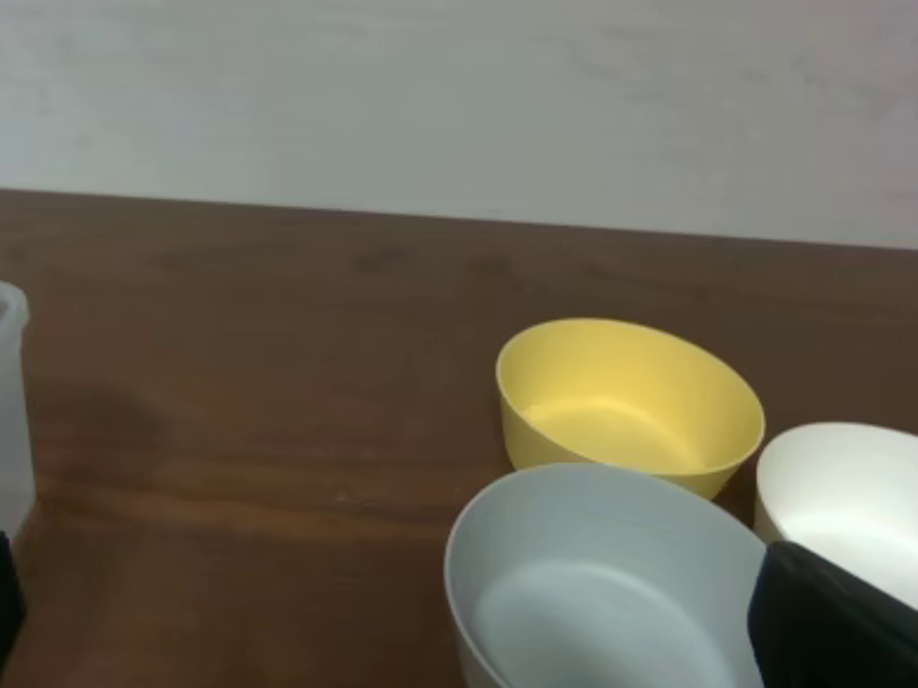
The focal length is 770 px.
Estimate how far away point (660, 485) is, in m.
0.294
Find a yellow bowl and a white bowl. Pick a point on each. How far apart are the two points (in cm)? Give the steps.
Yellow bowl: at (620, 399), depth ≈ 41.3 cm
White bowl: at (878, 497), depth ≈ 33.7 cm
Gap across the image ≈ 9.8 cm
Depth gap = 41.3 - 33.7 = 7.6 cm
Distance = √(gap across the image² + depth gap²) = √(9.8² + 7.6²) = 12.4 cm
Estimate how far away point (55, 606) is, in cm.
28.9
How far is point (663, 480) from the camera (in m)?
0.295
